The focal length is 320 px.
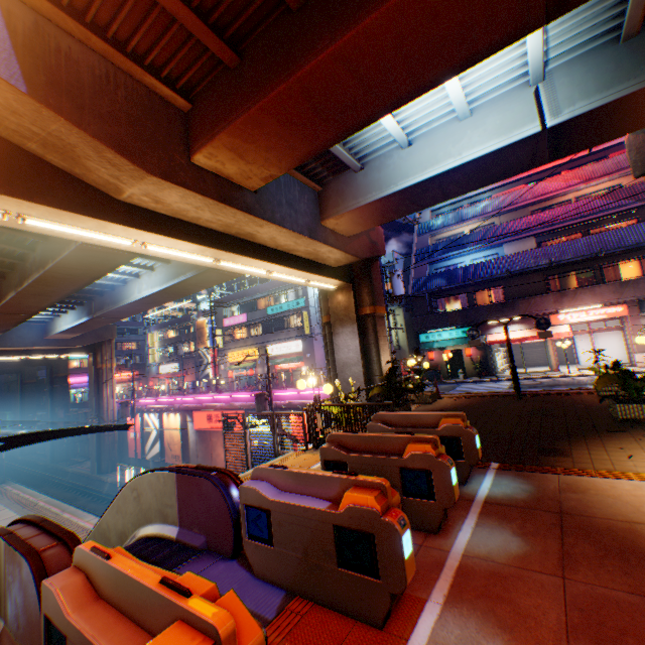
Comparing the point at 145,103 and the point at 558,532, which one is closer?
the point at 558,532

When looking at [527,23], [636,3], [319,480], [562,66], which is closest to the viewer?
[319,480]

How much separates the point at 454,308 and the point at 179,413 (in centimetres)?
2543

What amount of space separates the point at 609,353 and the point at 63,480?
2158 inches

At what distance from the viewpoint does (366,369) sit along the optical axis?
16.2 meters

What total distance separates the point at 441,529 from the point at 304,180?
10847 millimetres

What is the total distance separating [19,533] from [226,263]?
27.9 ft

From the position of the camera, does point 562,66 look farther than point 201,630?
Yes

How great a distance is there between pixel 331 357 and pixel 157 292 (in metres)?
11.1

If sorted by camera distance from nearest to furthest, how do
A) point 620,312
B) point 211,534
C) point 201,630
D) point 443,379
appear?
point 201,630 → point 211,534 → point 620,312 → point 443,379

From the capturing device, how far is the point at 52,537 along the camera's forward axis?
11.4 ft

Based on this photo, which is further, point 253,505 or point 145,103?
point 145,103

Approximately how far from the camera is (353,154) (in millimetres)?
10938

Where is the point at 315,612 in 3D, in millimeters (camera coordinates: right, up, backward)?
(-65, -2883, -3209)

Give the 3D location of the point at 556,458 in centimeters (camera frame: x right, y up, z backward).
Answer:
(471, -273, -649)

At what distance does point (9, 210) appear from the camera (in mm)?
6484

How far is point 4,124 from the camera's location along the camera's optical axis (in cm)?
585

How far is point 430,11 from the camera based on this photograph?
504 centimetres

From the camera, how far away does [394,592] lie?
2.87 metres

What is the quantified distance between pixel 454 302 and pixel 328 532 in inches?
1046

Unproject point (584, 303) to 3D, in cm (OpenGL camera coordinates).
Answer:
(1692, 121, -2086)

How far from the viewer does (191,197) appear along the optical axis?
792 centimetres

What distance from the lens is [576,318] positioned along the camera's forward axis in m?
21.8
